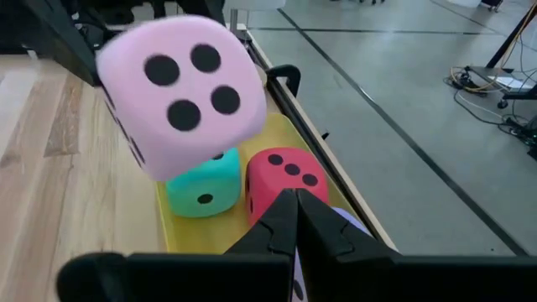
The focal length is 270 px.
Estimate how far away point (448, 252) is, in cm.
133.6
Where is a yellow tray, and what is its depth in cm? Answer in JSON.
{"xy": [195, 235], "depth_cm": 31.0}
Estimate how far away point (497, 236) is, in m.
1.456
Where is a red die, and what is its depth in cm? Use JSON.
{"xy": [284, 168], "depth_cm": 29.2}
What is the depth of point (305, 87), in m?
2.243
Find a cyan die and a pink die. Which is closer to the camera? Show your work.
Cyan die: at (204, 190), depth: about 28.7 cm
Pink die: at (181, 80), depth: about 14.4 cm
Depths: 14.4 < 28.7
Closer to the camera: pink die
